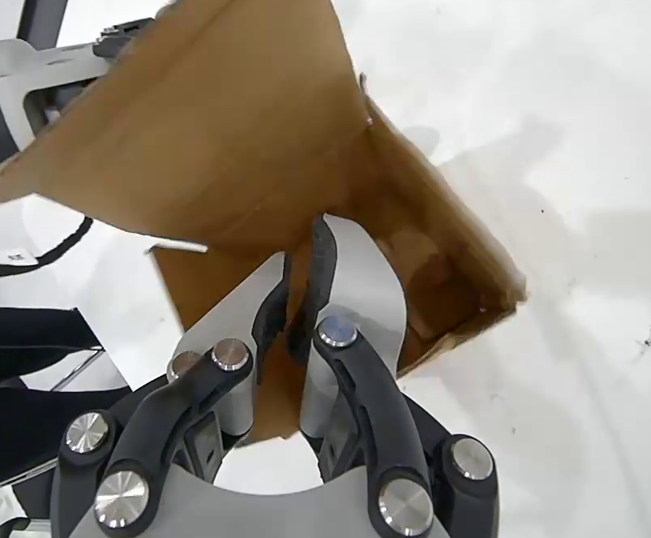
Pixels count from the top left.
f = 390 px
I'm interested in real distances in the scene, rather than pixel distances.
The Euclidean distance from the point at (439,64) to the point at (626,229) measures 11.7 cm.
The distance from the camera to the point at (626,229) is 17.2 cm.
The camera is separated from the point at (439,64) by 20.3 cm.
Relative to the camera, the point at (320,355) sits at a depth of 8.7 cm.
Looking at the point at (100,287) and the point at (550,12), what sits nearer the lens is the point at (550,12).
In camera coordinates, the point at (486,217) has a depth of 19.9 cm.
